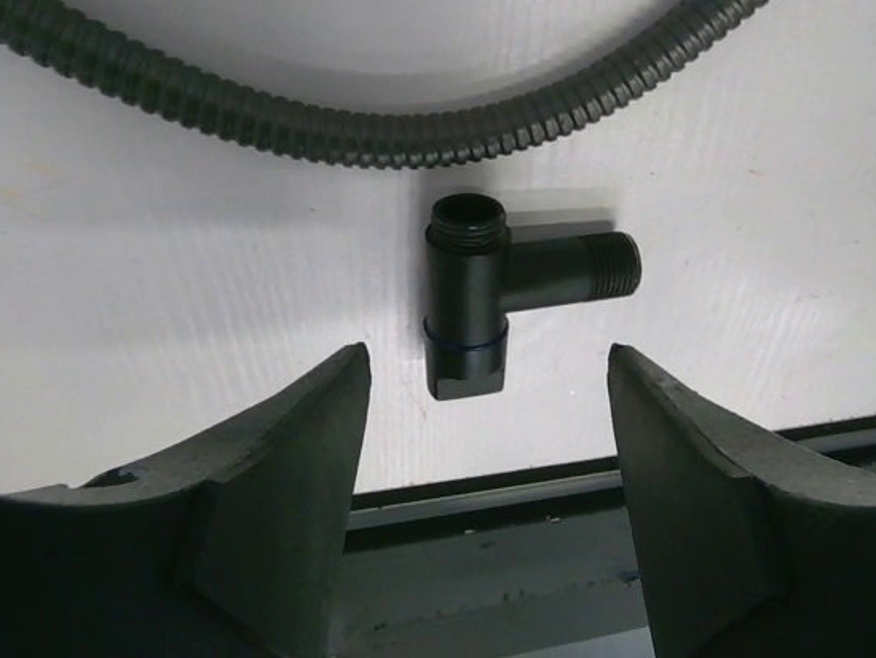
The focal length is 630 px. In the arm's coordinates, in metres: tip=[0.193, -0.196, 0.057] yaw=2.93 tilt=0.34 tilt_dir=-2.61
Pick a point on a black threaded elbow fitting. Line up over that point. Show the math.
Black threaded elbow fitting: at (482, 278)
Where the gripper would land: (474, 315)
Offset right in the picture ≈ 0.003 m
Offset up in the picture ≈ 0.012 m
Picture right, in the arm's axes = (cos(yaw), sin(yaw)) = (cos(2.93), sin(2.93)) = (-0.978, 0.210)
Picture up, in the arm's axes = (-sin(yaw), cos(yaw)) = (-0.210, -0.978)
Move = offset right * picture right + offset up * picture up = 0.003 * (-0.978, 0.210) + 0.012 * (-0.210, -0.978) = (-0.005, -0.011) m
Goal = tip + move = (0.193, -0.196) + (-0.005, -0.011) = (0.188, -0.207) m
Distance to move = sqrt((-0.005)^2 + (-0.011)^2) = 0.012 m
Lined up to begin with (within 0.02 m)? 0.012 < 0.02, so yes
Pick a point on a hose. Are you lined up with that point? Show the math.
Hose: at (47, 31)
Where the gripper would land: (474, 315)
Offset right in the picture ≈ -0.077 m
Offset up in the picture ≈ 0.071 m
Picture right, in the arm's axes = (cos(yaw), sin(yaw)) = (cos(2.93), sin(2.93)) = (-0.978, 0.210)
Picture up, in the arm's axes = (-sin(yaw), cos(yaw)) = (-0.210, -0.978)
Move = offset right * picture right + offset up * picture up = -0.077 * (-0.978, 0.210) + 0.071 * (-0.210, -0.978) = (0.060, -0.086) m
Goal = tip + move = (0.193, -0.196) + (0.060, -0.086) = (0.253, -0.282) m
Distance to move = sqrt(0.060^2 + (-0.086)^2) = 0.105 m
Lined up (within 0.02 m)? 0.105 >= 0.02, so no
